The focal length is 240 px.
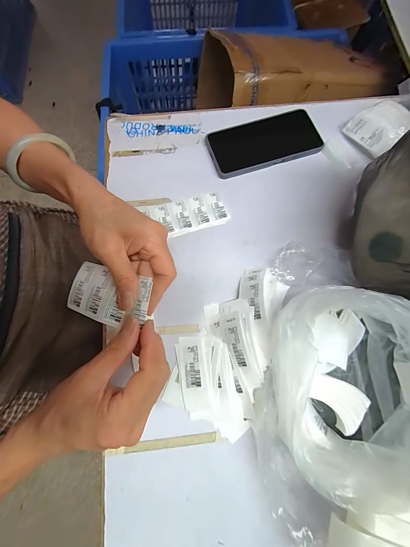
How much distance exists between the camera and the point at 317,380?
0.264m

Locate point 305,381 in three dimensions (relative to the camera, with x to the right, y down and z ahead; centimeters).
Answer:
(9.0, 9.6, 23.7)

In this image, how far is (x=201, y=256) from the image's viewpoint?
1.056ft

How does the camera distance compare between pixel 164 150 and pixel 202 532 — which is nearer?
pixel 202 532

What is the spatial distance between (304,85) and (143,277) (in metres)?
0.640

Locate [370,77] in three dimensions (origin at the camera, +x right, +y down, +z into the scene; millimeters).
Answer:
(402, -482, 563)

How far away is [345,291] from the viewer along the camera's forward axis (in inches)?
8.79

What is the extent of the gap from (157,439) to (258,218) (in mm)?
297

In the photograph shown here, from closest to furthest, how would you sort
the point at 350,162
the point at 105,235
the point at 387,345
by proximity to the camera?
the point at 105,235
the point at 387,345
the point at 350,162

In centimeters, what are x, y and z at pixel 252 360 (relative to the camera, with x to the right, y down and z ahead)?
(5.0, 9.1, 27.3)

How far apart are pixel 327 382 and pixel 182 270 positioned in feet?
0.649

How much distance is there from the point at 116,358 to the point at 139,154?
0.294 metres

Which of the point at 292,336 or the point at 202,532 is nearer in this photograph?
the point at 292,336

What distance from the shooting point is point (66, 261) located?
0.350 metres

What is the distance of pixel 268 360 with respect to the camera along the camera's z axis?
0.279 m

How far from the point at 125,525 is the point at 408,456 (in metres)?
0.274

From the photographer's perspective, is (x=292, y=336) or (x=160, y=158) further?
(x=160, y=158)

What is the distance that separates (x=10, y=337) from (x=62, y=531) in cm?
107.8

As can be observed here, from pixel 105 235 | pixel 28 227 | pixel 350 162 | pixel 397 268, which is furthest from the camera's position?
pixel 350 162

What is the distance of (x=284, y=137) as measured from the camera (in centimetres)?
34.5

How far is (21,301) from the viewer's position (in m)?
0.278

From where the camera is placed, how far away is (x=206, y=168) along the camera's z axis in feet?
1.138

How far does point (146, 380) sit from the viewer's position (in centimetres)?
18.2
